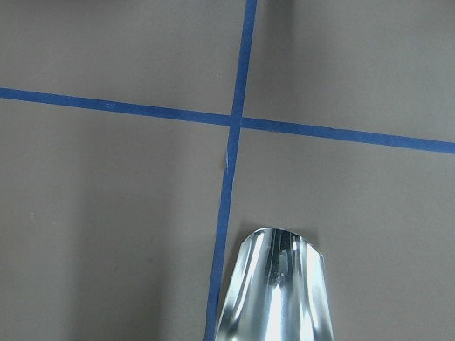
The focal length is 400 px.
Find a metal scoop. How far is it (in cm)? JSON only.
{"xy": [275, 302], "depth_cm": 34.5}
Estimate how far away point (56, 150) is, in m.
0.388
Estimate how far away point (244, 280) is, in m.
0.352
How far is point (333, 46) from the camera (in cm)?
37.6
